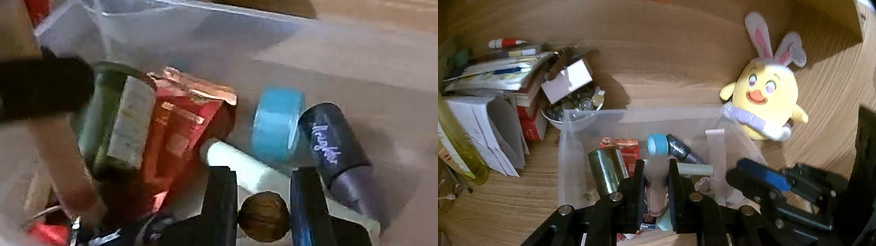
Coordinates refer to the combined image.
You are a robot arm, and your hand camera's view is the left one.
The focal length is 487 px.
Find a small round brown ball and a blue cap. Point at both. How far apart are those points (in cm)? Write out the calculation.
Small round brown ball: pixel (264, 216), depth: about 12.5 cm
Blue cap: pixel (276, 124), depth: about 24.5 cm
Difference in the image plane: about 1.3 cm
Depth difference = 24.5 - 12.5 = 12.0 cm
Total distance = sqrt(difference in the image plane^2 + depth difference^2) = sqrt(1.3^2 + 12.0^2) = 12.1 cm
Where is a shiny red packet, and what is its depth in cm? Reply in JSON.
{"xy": [188, 124], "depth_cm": 25.4}
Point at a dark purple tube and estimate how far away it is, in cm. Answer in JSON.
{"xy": [341, 159], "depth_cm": 23.2}
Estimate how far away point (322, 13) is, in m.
0.369
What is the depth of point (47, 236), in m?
0.218
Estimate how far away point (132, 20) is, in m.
0.285
